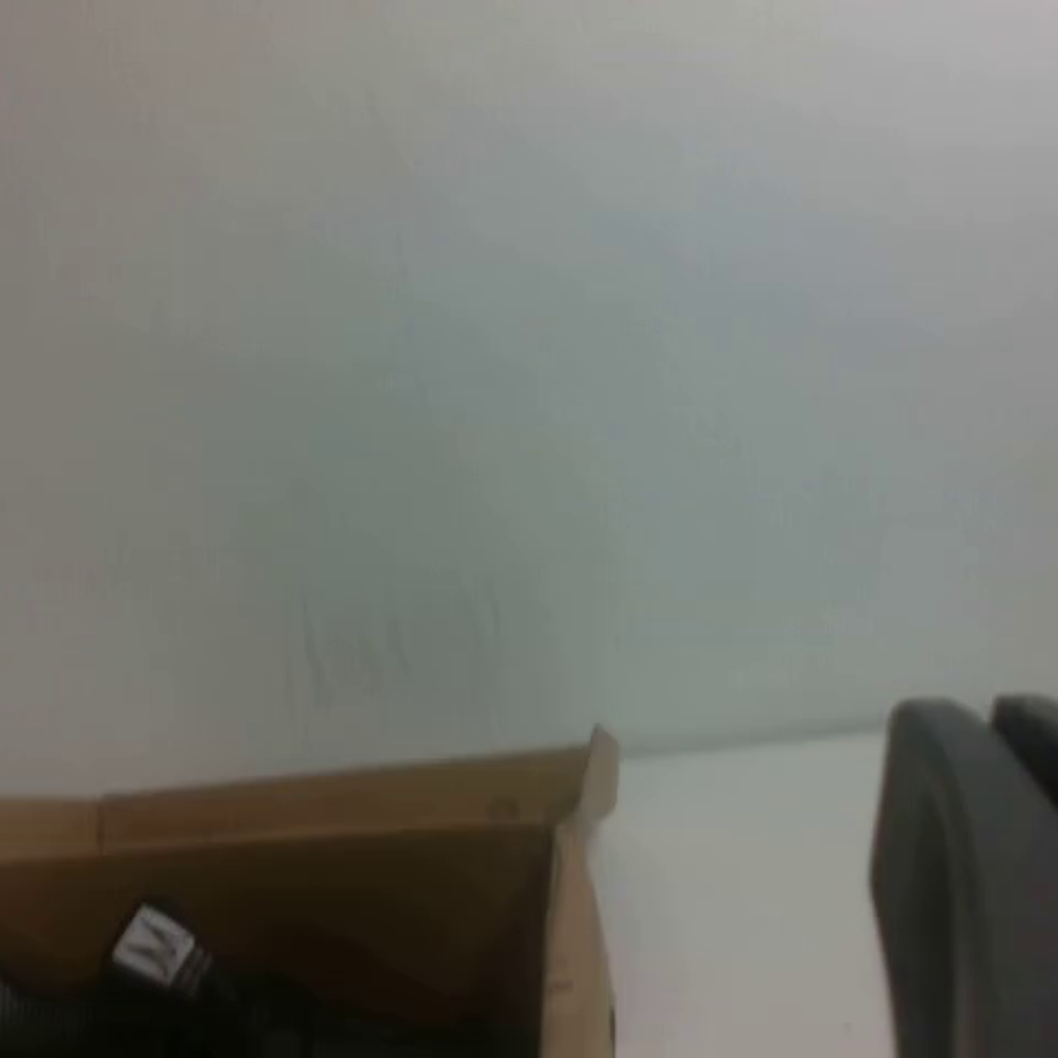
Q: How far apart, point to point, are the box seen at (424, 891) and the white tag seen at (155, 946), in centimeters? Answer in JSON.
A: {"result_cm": 12.0}
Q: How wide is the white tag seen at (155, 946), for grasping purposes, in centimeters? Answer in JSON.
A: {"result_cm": 2.7}
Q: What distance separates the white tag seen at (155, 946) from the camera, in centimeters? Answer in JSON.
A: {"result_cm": 54.3}
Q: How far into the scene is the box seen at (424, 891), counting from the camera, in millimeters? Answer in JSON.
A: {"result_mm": 596}
